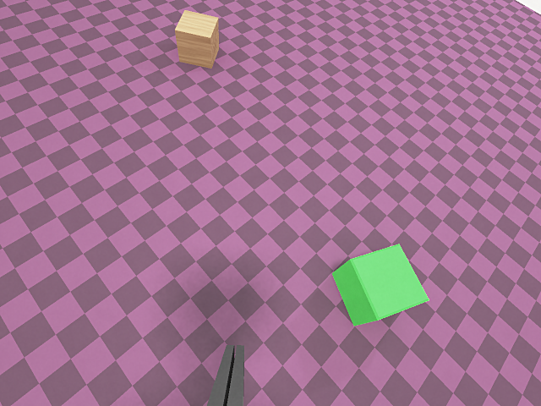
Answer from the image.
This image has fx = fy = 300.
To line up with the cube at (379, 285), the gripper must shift right.
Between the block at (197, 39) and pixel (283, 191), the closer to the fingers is pixel (283, 191).
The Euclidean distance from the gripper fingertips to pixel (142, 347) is 83mm.
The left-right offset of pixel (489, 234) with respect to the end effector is 186mm right.
